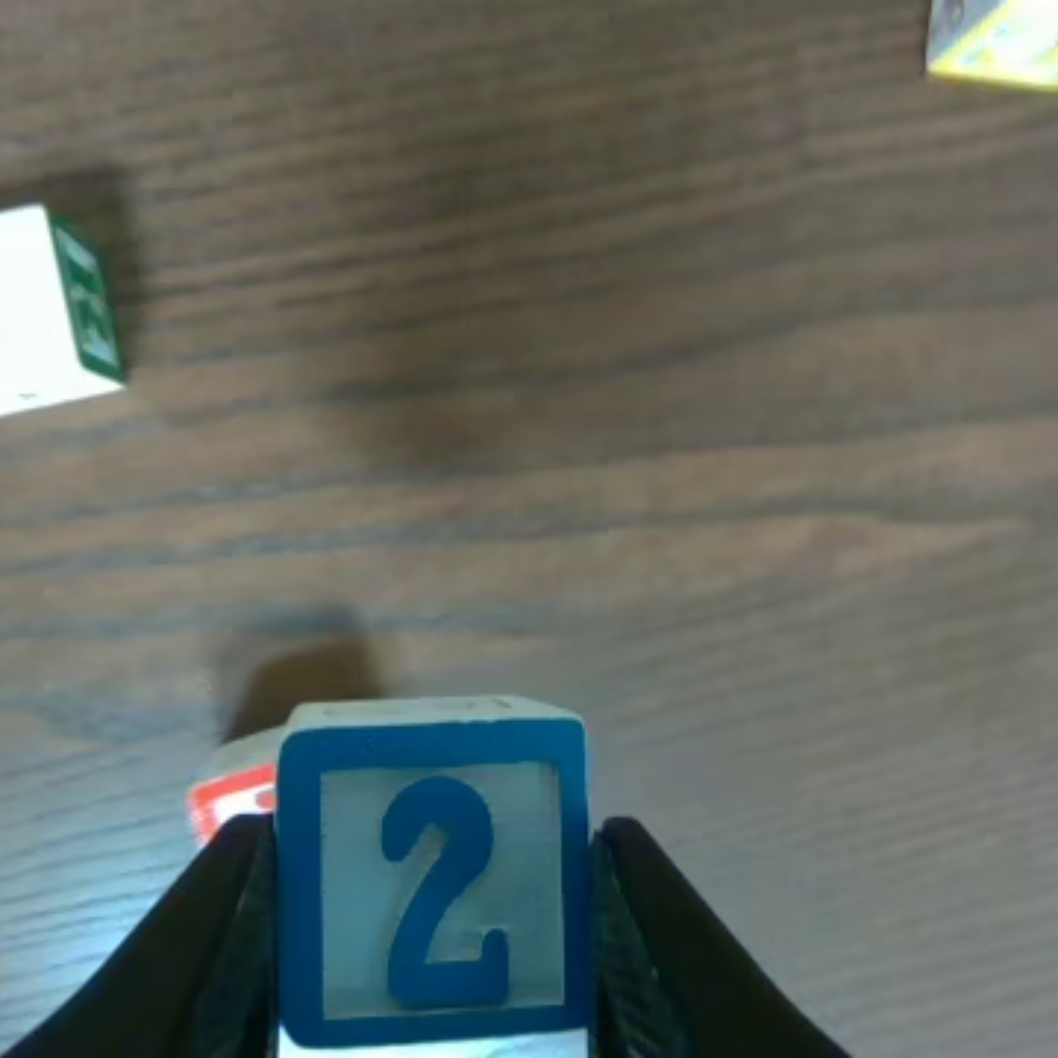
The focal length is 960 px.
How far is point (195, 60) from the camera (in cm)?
19.3
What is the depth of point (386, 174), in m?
0.195
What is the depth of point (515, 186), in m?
0.196
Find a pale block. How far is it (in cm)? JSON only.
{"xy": [430, 783], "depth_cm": 8.8}
